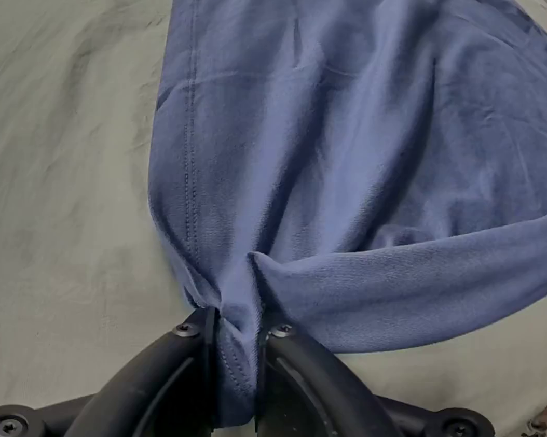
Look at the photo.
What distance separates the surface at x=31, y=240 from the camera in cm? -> 10.8 centimetres.
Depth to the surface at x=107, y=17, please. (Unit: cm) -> 15.9 centimetres.
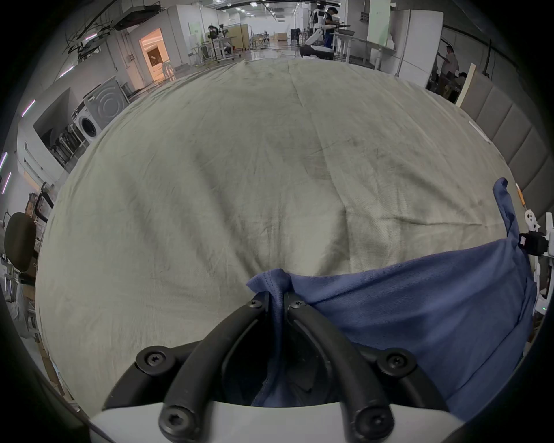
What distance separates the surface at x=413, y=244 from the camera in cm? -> 10.6 centimetres.
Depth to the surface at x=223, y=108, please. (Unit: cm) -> 21.7 centimetres.
